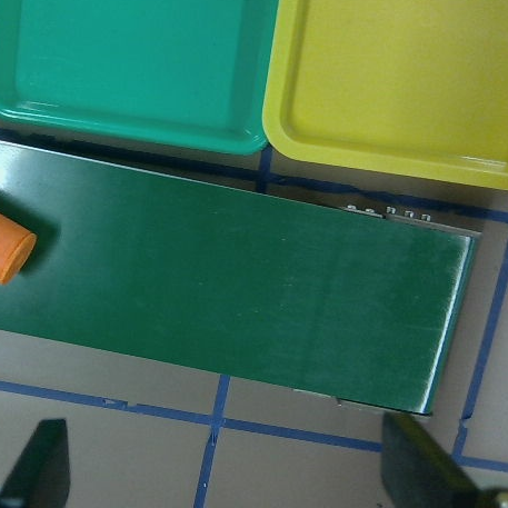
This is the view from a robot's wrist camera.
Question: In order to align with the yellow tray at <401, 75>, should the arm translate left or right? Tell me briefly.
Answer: That's right.

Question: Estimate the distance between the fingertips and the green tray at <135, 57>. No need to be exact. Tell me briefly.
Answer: roughly 37 cm

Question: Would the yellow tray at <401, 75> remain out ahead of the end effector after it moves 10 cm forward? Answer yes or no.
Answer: Yes

